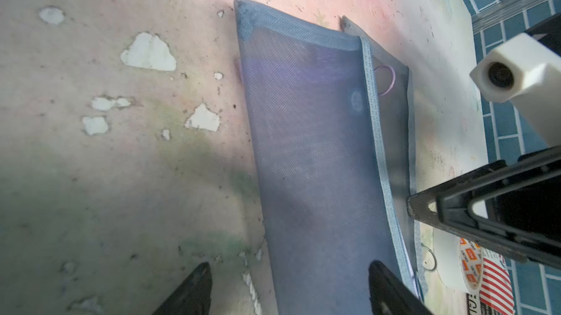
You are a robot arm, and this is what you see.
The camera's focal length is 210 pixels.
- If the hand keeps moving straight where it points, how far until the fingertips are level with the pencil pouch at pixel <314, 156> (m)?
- Something like 0.060 m.
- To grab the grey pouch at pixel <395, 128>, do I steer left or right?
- Right, as far as I can tell.
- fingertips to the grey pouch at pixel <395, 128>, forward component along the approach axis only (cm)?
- Close to 14.3 cm.
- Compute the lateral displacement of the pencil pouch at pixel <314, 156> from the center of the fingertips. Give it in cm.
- 1.6 cm to the right to line up with the pencil pouch at pixel <314, 156>.
